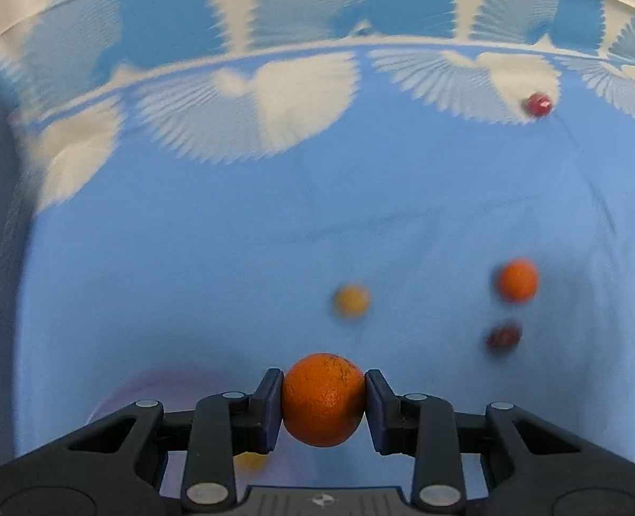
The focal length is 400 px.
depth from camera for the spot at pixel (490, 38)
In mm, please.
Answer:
approximately 474 mm
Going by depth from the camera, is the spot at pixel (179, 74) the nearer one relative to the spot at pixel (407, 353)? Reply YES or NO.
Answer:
NO
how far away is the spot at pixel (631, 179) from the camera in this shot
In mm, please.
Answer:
approximately 375 mm
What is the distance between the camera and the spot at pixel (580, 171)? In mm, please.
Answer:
approximately 381 mm
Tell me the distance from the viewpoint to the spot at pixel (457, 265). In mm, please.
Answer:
approximately 339 mm
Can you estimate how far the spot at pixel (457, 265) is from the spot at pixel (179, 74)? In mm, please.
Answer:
approximately 395 mm
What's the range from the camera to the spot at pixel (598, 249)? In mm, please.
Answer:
approximately 335 mm
